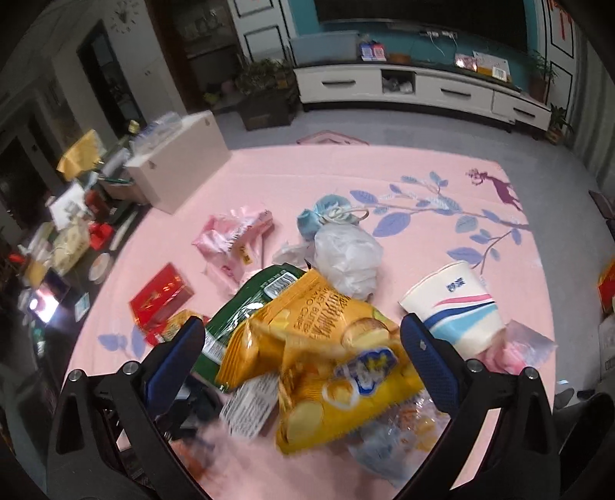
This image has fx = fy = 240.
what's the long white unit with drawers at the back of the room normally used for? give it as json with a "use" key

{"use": "holding a tv and storing things"}

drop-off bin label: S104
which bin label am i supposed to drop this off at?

it should go to the bin labelled S104.

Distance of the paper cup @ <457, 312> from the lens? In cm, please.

15.7

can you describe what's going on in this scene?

a gripper is over a pink table scattered with crumpled wrappers, bags and a paper cup, with a yellow packet between its fingers. behind the table there's a grey floor, some plants and a low white cabinet against a teal wall. a dark surface on the left is cluttered with all sorts of small items.

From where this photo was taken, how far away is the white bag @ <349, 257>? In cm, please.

18.6

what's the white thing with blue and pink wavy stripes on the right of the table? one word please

cup

